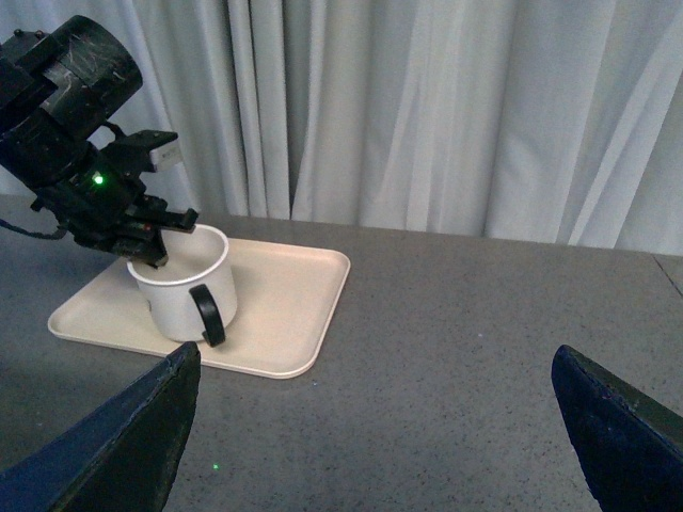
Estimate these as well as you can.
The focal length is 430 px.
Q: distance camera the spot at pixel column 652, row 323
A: Maybe 0.465 m.
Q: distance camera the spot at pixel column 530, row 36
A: Maybe 0.467 m.
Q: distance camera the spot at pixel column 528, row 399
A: Maybe 0.379 m.
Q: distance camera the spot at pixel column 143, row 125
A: Maybe 0.651 m.
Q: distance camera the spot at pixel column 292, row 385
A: Maybe 0.395 m.
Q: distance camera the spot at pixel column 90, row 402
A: Maybe 0.382 m.
